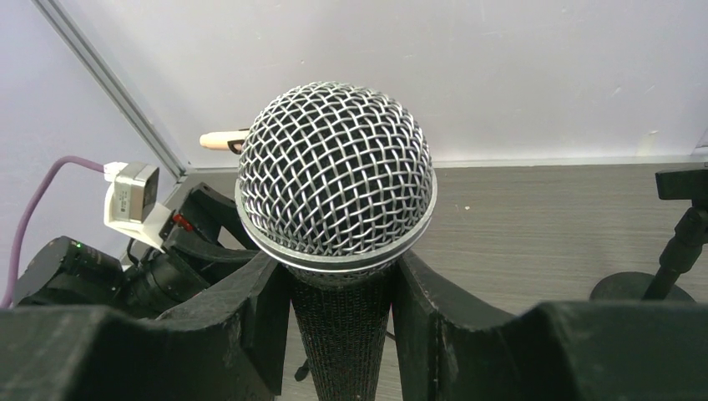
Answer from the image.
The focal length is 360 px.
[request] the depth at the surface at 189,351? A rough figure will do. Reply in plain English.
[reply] I'd estimate 0.05 m.
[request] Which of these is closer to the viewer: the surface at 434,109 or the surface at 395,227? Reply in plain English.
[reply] Going with the surface at 395,227.
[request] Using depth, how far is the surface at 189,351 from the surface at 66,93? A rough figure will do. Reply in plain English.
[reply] Approximately 0.93 m.
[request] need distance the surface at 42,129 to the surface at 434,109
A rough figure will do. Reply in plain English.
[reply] The distance is about 0.77 m.
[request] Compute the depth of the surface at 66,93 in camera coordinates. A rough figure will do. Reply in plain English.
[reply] I'd say 0.75 m.
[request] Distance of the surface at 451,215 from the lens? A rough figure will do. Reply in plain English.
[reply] Roughly 0.62 m.
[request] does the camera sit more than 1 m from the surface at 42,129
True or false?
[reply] false
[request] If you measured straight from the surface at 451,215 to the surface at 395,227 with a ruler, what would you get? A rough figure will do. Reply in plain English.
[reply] I'd say 0.56 m.
